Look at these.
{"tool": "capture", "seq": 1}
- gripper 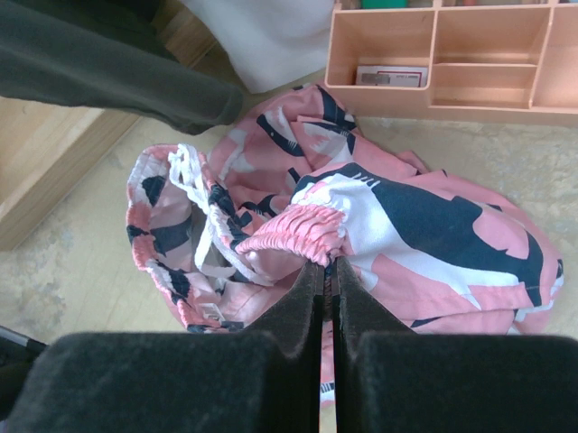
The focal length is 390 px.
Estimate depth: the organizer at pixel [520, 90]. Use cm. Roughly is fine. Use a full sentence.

The distance between the lens and the organizer at pixel [520, 90] is 33 centimetres.

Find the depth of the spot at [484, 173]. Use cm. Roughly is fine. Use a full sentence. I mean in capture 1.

The spot at [484, 173] sits 35 centimetres from the camera.

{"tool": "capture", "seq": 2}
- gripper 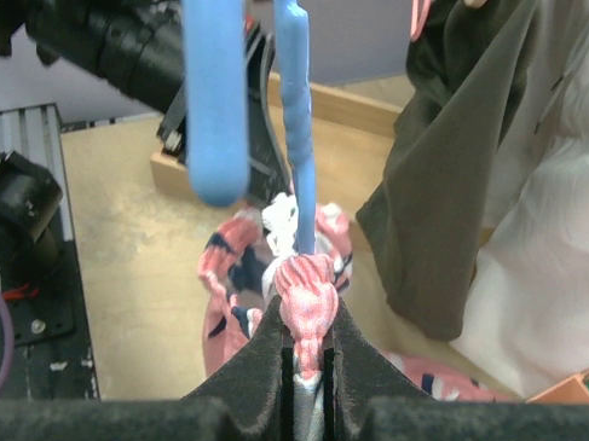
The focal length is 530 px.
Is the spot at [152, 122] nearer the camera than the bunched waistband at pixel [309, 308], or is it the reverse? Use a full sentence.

The nearer to the camera, of the spot at [152, 122] and the bunched waistband at pixel [309, 308], is the bunched waistband at pixel [309, 308].

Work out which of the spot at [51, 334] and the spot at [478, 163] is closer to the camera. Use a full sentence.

Of the spot at [51, 334] and the spot at [478, 163], nearest the camera position is the spot at [478, 163].

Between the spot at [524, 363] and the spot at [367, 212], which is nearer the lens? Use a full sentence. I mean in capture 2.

Of the two, the spot at [367, 212] and the spot at [524, 363], the one nearest the camera is the spot at [524, 363].

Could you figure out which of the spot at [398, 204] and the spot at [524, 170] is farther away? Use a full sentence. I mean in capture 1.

Between the spot at [398, 204] and the spot at [524, 170], the object deeper in the scene is the spot at [524, 170].

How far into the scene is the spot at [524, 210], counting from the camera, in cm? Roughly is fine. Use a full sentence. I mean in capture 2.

The estimated depth of the spot at [524, 210] from the camera is 50 centimetres.

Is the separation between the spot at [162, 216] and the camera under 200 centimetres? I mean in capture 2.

yes

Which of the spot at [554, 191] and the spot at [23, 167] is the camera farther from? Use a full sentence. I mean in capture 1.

Out of the spot at [554, 191] and the spot at [23, 167], the one further from the camera is the spot at [23, 167].

